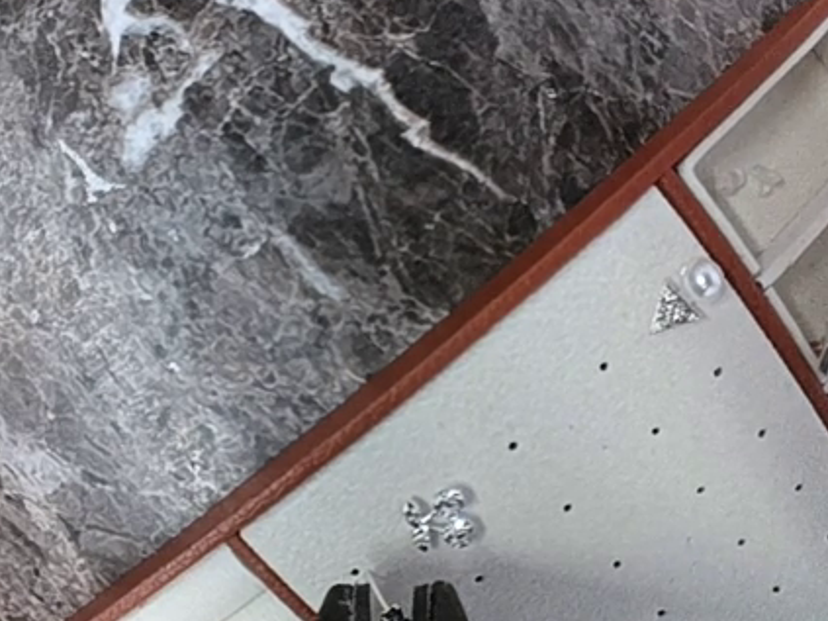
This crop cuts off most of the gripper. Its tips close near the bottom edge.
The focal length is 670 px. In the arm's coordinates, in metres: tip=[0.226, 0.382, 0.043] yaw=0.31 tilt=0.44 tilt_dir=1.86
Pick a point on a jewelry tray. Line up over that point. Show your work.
Jewelry tray: pixel (799, 551)
Where the gripper would land: (389, 610)
Error right in the image ~ 0.076 m
Error up in the image ~ 0.000 m
Image right, in the arm's axes = (cos(yaw), sin(yaw)) = (cos(0.31), sin(0.31)) = (0.952, 0.305)
Image up, in the arm's axes = (-sin(yaw), cos(yaw)) = (-0.305, 0.952)
Move = error right * image right + error up * image up = 0.076 * (0.952, 0.305) + 0.000 * (-0.305, 0.952) = (0.072, 0.023) m
Goal = tip + move = (0.226, 0.382) + (0.072, 0.023) = (0.298, 0.405) m
Distance to move = sqrt(0.072**2 + 0.023**2) = 0.076 m
Already lined up (within 0.02 m)? 0.076 >= 0.02, so no
